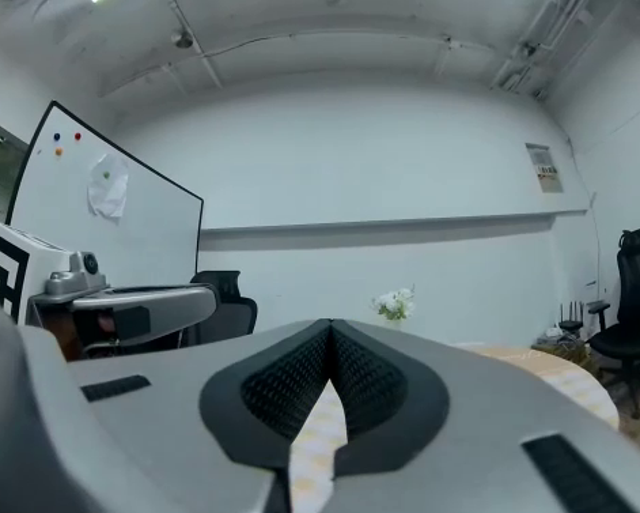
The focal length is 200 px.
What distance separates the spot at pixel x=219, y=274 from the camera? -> The depth is 1.134 m.
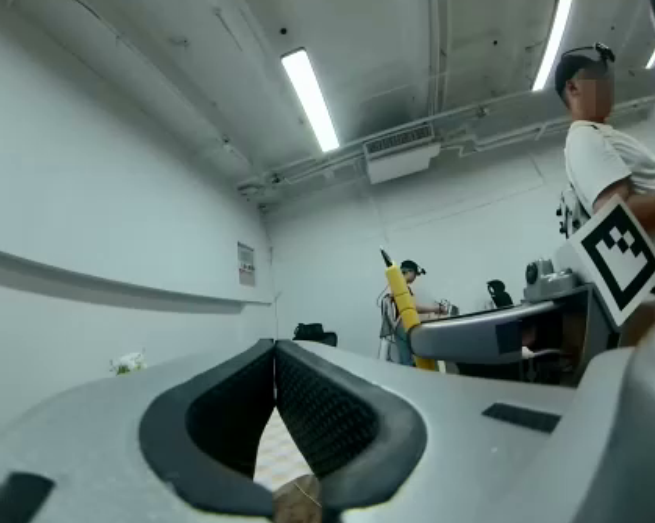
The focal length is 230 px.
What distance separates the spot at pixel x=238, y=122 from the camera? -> The depth is 2.174 m.
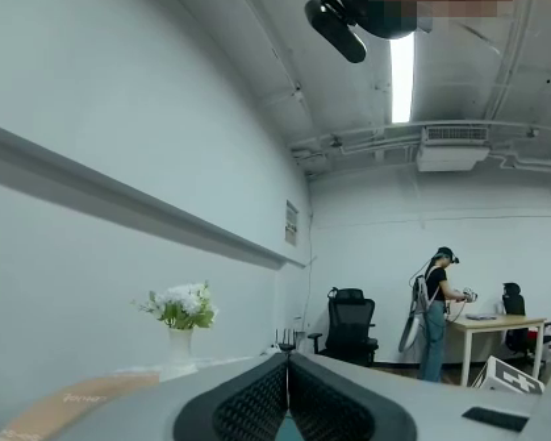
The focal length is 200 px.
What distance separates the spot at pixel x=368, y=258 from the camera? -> The depth is 2.676 m.
